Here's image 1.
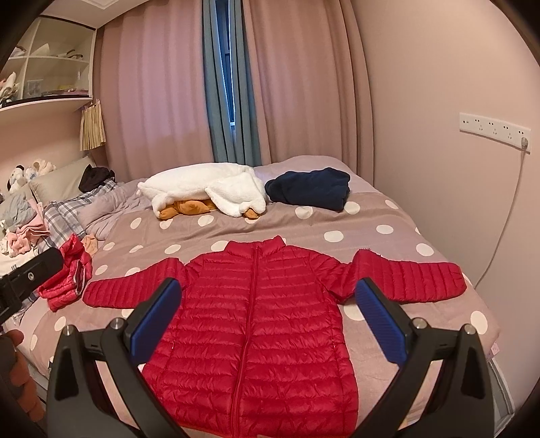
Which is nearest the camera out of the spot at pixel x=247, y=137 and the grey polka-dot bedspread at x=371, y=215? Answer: the grey polka-dot bedspread at x=371, y=215
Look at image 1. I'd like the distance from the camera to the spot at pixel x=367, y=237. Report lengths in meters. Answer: 0.649 metres
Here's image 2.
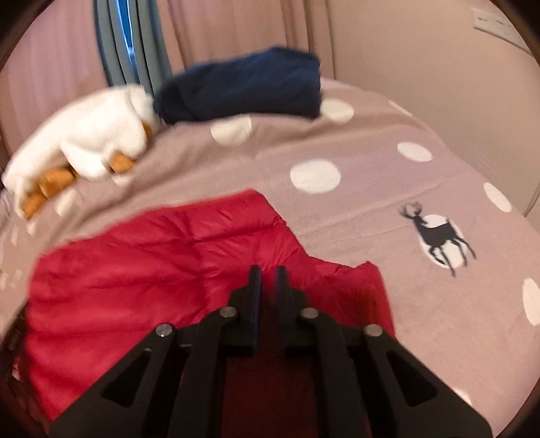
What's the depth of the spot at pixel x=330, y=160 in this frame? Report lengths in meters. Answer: 0.282 metres
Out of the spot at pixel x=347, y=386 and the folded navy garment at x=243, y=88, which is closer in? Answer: the spot at pixel x=347, y=386
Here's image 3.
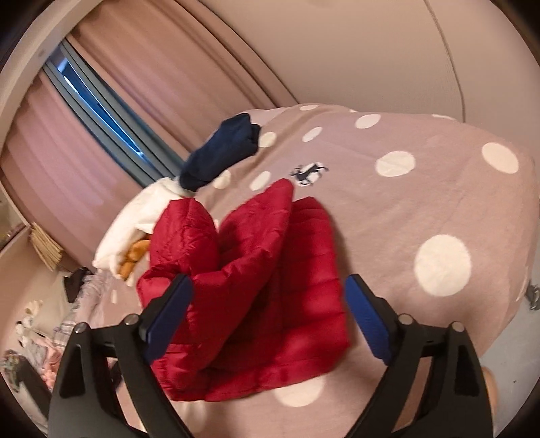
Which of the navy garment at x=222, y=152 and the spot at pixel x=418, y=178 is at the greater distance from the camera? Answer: the navy garment at x=222, y=152
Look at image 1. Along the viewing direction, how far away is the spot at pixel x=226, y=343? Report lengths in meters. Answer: 0.335 metres
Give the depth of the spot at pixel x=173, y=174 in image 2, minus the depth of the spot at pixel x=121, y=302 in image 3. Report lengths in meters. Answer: -0.402 metres
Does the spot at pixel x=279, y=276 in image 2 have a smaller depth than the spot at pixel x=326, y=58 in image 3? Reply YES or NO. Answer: YES
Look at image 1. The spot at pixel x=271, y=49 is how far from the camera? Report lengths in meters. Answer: 1.099 metres
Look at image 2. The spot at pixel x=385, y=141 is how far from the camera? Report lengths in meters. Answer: 0.305 metres
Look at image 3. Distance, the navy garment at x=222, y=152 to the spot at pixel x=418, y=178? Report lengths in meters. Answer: 0.566 metres
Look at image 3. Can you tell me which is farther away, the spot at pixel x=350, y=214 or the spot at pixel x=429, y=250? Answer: the spot at pixel x=350, y=214
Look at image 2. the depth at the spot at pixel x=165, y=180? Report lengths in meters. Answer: 0.292 metres
